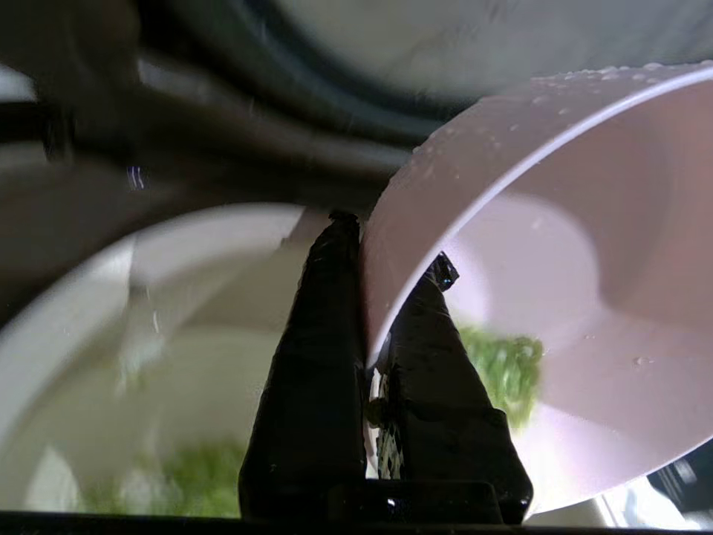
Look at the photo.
| 3D distance between the spot at pixel 572,243 and the spot at pixel 222,465 | 16.8 centimeters |
| the bowl at 584,245 to the spot at pixel 639,357 straight line | 4.1 centimeters |
| the bowl at 584,245 depth (from camera) | 16.2 centimeters |
| lens-to-spot at pixel 572,243 distance | 16.2 centimeters |
| farther from viewpoint the spot at pixel 530,334 vs the spot at pixel 677,192 | the spot at pixel 530,334 |
| the spot at pixel 570,377 z distance from camera | 17.0 centimeters |
| straight-line distance the spot at pixel 711,185 to the spot at pixel 570,377 | 7.2 centimeters |
